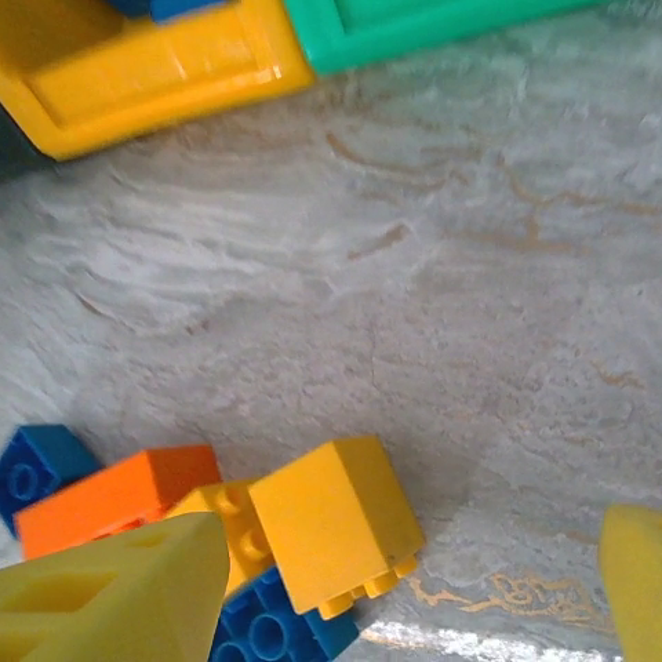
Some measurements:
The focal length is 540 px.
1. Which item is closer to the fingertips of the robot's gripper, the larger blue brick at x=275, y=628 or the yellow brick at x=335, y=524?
the yellow brick
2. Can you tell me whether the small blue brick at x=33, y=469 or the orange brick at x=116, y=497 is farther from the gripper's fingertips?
the small blue brick
